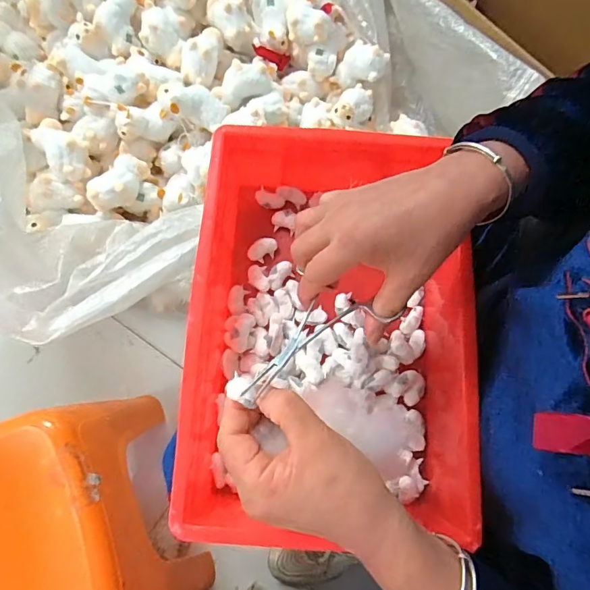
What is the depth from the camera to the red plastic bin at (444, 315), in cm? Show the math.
Opposite edges: (324, 130), (324, 551)
Actual size parallel to the image plane ≈ 40.5 cm
Size in pixels = 551 − 130 = 421 px
Focal length ≈ 440 px
Depth = focal length × actual size / size in pixels = 440 × 40.5 / 421 = 42.3 cm
